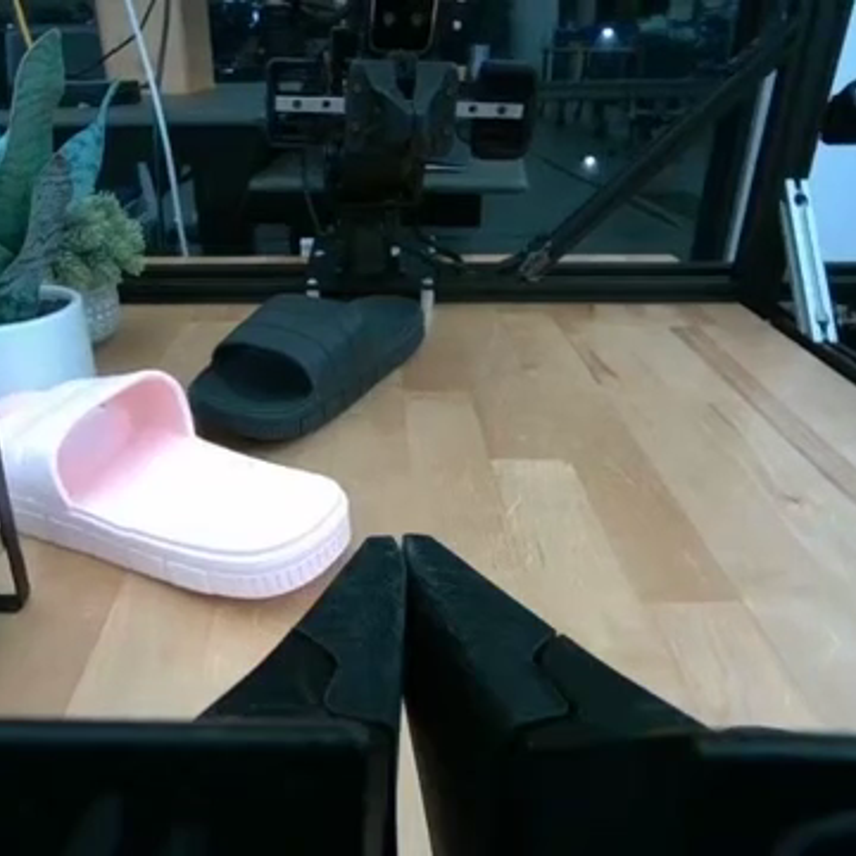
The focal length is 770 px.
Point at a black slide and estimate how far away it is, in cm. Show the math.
Position in the image: (315, 348)
Endpoints: (259, 307), (343, 410)
Apparent span = √((343 − 259)² + (410 − 307)²) = 133 px
Actual span ≈ 9.1 cm
Depth = focal length × actual span / apparent span = 770 × 9.1 / 133 = 52.7 cm
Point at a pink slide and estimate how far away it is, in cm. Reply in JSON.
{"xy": [219, 521], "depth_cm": 36.0}
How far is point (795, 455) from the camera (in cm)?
45.9
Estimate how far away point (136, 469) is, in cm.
40.5
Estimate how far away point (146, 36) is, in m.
1.116
